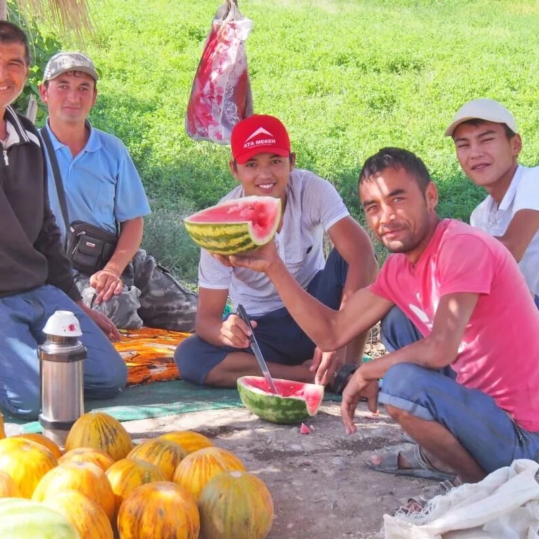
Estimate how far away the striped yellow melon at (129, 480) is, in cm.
278.7
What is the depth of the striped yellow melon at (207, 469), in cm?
288.1
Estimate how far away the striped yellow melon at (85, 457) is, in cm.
291.0
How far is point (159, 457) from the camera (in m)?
3.016
